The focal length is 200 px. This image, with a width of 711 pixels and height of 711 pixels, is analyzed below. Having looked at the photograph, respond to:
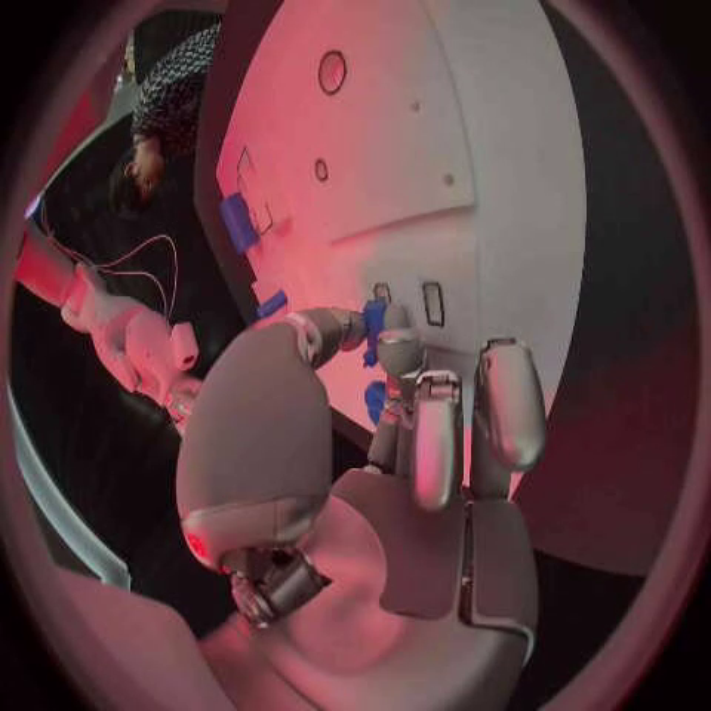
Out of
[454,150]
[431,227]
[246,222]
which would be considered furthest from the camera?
[246,222]

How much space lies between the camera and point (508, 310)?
3.38 inches

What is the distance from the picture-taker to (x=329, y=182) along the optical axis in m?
0.11

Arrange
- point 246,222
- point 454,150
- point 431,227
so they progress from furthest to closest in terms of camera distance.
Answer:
1. point 246,222
2. point 431,227
3. point 454,150

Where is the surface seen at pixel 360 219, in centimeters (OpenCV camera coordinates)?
(0.1, -6.7, 11.3)

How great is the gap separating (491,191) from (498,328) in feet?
0.19

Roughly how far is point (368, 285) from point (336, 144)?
7.9cm

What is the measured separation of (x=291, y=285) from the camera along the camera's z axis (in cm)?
21.8

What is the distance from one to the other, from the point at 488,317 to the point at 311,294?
0.16 m

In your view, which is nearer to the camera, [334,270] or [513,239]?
[513,239]

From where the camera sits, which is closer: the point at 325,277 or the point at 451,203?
the point at 451,203

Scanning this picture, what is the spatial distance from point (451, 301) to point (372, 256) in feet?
0.18

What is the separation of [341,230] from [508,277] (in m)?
0.10

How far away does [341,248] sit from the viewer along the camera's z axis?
0.469 ft

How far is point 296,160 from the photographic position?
0.12 meters

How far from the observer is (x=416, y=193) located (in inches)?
3.29

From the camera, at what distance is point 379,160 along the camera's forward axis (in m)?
0.09

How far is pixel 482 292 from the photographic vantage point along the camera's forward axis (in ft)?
0.30

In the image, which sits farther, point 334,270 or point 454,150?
point 334,270

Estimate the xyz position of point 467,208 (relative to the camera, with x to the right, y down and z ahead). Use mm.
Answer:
(52, -56, 77)

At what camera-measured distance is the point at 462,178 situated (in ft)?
0.22

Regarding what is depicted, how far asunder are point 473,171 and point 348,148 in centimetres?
6.8

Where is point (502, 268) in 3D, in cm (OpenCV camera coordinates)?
(7.0, -3.4, 7.9)
